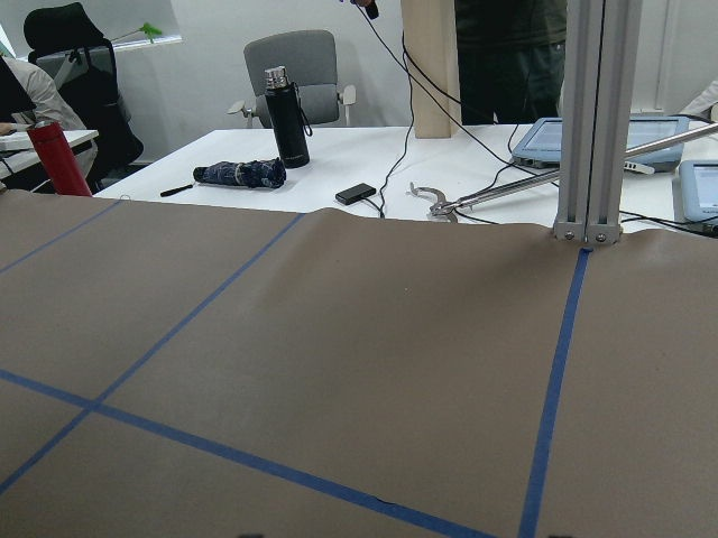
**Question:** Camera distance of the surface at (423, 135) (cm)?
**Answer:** 127.7 cm.

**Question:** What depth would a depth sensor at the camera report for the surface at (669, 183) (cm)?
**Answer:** 89.1 cm.

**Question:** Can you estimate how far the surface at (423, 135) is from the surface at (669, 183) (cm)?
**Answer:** 56.9 cm.

